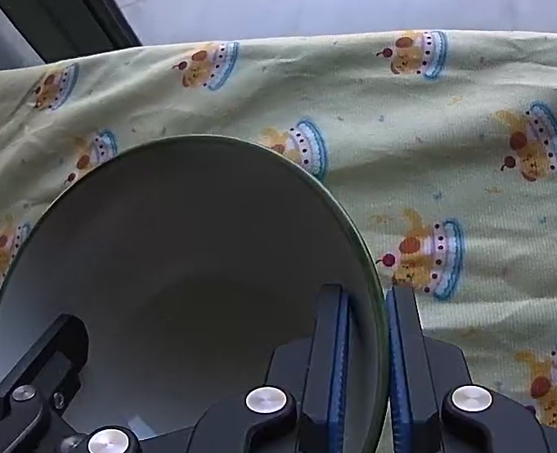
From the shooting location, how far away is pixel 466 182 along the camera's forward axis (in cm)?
21.6

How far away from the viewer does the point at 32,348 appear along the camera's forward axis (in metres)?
0.138

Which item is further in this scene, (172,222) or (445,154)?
(445,154)

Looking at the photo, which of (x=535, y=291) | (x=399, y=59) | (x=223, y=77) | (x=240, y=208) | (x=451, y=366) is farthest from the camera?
(x=223, y=77)

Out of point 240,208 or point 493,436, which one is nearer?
point 493,436

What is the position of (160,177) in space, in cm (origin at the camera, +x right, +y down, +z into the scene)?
(-3.6, -1.4, 15.2)

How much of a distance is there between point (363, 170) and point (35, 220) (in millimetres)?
190

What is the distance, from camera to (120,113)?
28.0 cm

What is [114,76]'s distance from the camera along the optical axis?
29.4 centimetres

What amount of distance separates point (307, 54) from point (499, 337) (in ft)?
0.573

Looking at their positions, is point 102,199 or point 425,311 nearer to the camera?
point 102,199

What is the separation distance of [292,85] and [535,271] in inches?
6.03

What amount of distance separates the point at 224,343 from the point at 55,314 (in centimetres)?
5.9

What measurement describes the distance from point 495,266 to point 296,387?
140 mm

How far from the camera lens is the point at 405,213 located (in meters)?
0.220

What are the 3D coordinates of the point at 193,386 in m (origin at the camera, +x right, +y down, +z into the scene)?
(-0.028, 0.051, 0.155)

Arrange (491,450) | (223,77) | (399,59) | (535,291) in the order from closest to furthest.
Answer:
(491,450)
(535,291)
(399,59)
(223,77)

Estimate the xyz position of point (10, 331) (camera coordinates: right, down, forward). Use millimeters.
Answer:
(-89, 36, 147)

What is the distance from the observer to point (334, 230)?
0.397 ft

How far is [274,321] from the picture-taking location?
146mm

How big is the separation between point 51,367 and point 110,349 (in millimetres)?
26

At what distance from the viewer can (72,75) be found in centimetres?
30.7

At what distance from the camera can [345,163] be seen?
0.234m
